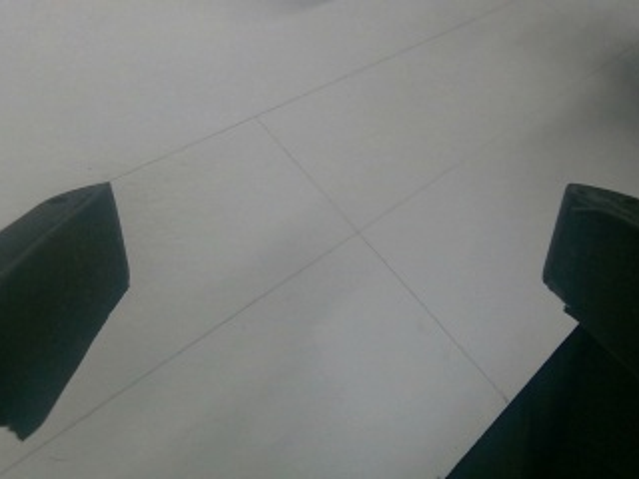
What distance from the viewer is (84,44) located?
0.254 metres

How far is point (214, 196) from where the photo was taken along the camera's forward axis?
22.3cm

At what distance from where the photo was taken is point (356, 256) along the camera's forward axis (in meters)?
0.223

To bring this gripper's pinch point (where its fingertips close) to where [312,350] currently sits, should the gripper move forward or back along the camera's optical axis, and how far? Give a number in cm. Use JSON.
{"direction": "forward", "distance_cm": 8.7}

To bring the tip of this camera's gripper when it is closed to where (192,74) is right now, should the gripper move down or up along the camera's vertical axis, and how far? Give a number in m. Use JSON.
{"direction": "up", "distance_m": 0.096}

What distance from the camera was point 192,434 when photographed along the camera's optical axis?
0.169 meters

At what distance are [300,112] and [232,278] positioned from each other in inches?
4.57

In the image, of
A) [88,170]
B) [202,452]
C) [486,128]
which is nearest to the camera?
[202,452]

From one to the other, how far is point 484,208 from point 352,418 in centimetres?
14.4

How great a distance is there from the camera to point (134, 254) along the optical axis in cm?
19.9

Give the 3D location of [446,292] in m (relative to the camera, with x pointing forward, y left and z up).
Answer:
(0.224, -0.065, -0.027)

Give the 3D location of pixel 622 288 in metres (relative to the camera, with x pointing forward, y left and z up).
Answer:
(0.073, -0.051, -0.008)

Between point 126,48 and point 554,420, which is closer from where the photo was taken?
point 554,420

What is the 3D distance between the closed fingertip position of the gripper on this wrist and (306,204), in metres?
0.125

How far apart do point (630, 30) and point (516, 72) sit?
15.5 centimetres

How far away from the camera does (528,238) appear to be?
0.252 metres

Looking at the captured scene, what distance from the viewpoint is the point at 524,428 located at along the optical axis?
200mm

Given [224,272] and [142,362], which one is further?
[224,272]

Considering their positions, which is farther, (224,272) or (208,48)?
(208,48)

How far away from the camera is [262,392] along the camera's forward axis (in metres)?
0.182

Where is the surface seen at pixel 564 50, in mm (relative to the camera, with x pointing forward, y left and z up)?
(353, -197, 153)

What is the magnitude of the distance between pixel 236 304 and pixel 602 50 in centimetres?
37.0

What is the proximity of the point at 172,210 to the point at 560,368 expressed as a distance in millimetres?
208

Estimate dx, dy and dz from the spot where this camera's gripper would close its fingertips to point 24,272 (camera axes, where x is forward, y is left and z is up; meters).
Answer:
(-0.048, 0.043, -0.009)

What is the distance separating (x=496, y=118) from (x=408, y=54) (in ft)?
0.252

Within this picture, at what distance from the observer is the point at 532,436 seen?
19.9 centimetres

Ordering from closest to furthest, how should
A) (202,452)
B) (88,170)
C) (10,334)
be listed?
(10,334) < (202,452) < (88,170)
